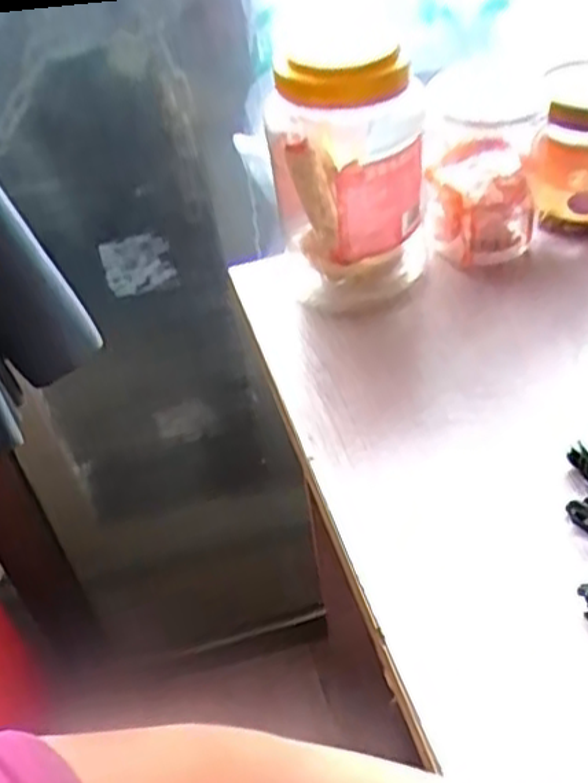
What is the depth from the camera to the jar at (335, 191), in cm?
55.6
